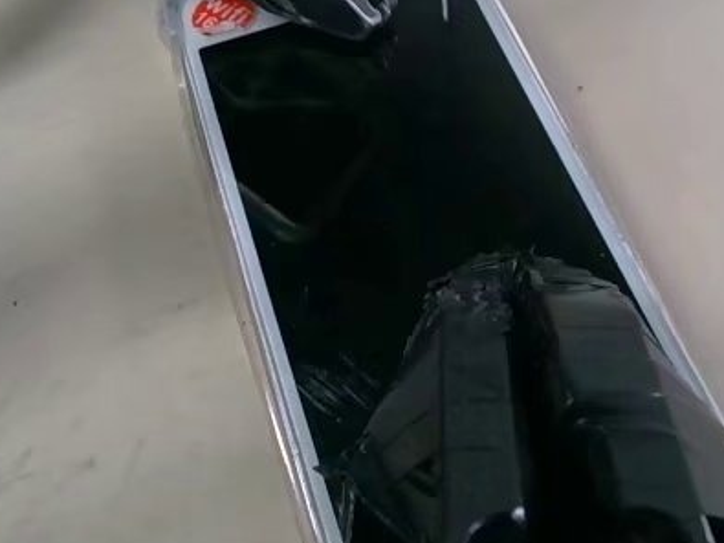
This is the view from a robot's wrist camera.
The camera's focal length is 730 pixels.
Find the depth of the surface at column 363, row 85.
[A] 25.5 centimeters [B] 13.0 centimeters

B

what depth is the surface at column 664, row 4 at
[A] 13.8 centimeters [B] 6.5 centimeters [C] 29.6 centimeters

A

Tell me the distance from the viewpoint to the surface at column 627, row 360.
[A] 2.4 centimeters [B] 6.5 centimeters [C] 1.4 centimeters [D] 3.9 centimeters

B

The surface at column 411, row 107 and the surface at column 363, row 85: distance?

1.0 centimeters

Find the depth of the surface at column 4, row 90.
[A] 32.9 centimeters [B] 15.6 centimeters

B

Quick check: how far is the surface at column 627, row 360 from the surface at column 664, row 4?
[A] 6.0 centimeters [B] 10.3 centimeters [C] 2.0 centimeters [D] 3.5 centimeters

B

